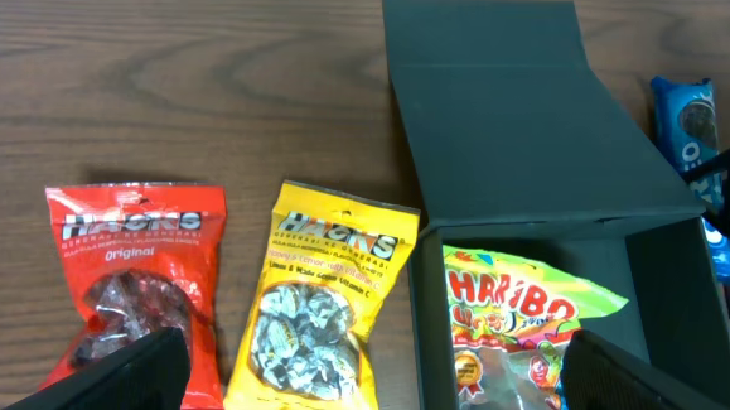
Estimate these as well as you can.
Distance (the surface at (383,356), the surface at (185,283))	0.154 meters
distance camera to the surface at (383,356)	0.313 meters
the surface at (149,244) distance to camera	0.281 meters
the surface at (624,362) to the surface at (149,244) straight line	0.285 meters
